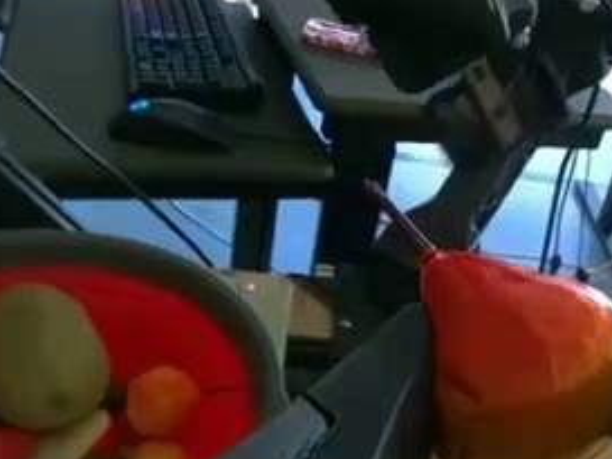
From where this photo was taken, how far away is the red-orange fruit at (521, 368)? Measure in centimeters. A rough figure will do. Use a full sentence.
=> Relative to the camera, the red-orange fruit at (521, 368) sits at a depth of 8 cm.
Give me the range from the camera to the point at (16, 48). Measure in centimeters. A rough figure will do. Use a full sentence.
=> From where the picture was taken, the point at (16, 48) is about 101 cm away.
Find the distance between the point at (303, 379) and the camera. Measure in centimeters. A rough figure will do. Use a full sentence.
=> The point at (303, 379) appears at a camera distance of 62 cm.
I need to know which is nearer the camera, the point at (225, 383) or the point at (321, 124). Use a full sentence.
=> Depth-wise, of the point at (225, 383) and the point at (321, 124), the nearer is the point at (225, 383).
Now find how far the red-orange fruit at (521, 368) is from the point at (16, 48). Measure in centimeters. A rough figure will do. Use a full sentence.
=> The distance separating the point at (16, 48) and the red-orange fruit at (521, 368) is roughly 103 cm.
